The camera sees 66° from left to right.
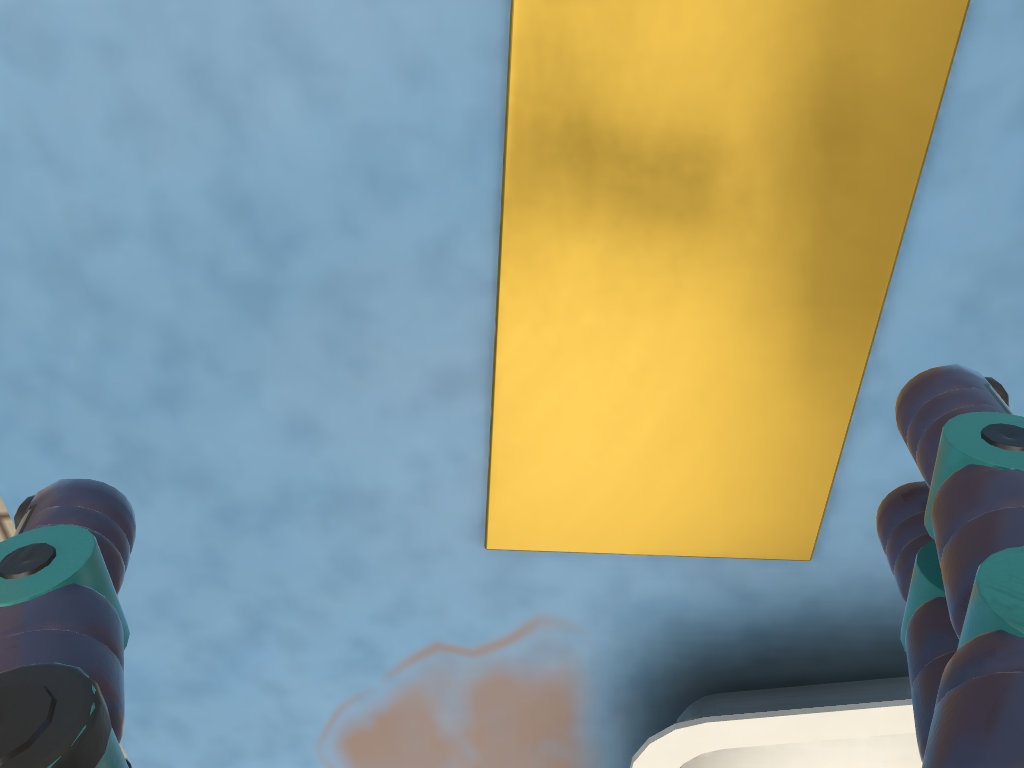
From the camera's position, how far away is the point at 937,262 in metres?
0.199

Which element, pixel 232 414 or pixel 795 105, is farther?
pixel 232 414

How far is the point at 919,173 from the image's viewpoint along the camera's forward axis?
18.6 centimetres

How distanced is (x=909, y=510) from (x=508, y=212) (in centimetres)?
11.3

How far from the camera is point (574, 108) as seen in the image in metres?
0.179

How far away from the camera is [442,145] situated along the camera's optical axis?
18.5 cm

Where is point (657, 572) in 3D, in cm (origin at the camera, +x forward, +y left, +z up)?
(24.3, -4.5, -5.9)

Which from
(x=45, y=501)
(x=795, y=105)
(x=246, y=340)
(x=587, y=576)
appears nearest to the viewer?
(x=45, y=501)

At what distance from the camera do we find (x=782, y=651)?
25.9cm

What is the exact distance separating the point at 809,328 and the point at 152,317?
0.171 metres

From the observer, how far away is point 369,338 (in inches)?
8.14

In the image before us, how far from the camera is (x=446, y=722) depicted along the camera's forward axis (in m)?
0.271

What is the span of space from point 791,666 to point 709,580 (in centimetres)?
4.9

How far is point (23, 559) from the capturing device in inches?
3.80

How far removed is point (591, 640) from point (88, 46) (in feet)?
0.706

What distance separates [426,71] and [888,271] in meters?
0.124

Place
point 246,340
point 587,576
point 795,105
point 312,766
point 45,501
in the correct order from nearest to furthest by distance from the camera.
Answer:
point 45,501
point 795,105
point 246,340
point 587,576
point 312,766

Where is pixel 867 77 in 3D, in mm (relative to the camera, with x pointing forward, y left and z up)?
(177, -80, 69)

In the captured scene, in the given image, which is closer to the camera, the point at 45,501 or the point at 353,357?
the point at 45,501

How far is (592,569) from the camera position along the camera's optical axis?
0.795ft

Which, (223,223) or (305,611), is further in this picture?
(305,611)

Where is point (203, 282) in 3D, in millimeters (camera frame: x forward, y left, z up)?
(199, 79, 26)
